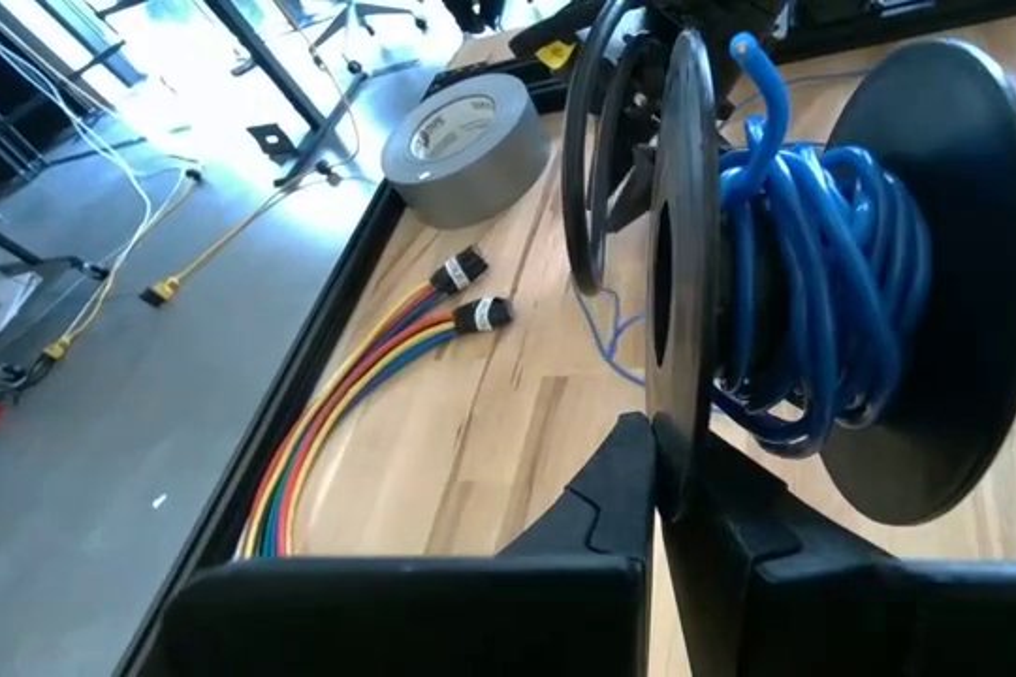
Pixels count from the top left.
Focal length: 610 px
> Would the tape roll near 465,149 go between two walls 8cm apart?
No.
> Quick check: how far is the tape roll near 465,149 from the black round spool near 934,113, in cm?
41.9cm.
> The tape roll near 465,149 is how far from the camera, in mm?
470mm.
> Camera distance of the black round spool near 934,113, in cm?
9.6cm.
